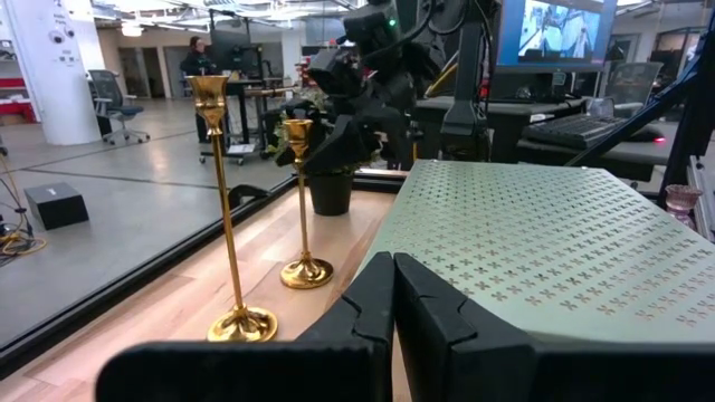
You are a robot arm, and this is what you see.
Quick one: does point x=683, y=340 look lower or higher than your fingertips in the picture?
Lower.
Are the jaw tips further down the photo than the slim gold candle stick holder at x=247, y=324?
No.
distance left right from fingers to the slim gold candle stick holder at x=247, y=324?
Left: 12.5 cm.
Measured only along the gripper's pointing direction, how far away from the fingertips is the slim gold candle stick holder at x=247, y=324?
20.3 cm.
